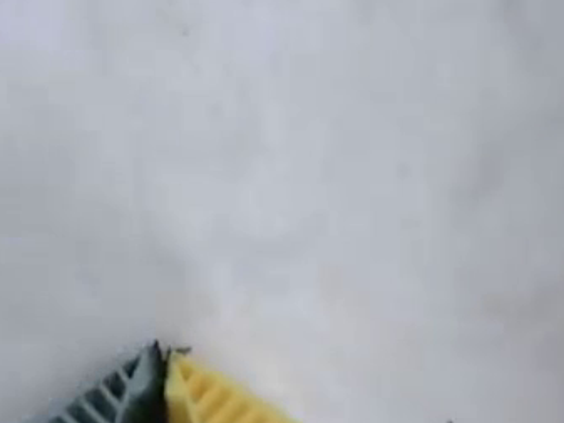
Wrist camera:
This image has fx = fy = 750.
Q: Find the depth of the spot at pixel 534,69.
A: 0.116 m
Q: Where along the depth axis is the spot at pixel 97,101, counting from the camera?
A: 0.111 m
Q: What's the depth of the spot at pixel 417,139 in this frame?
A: 0.117 m
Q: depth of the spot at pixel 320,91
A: 0.114 m
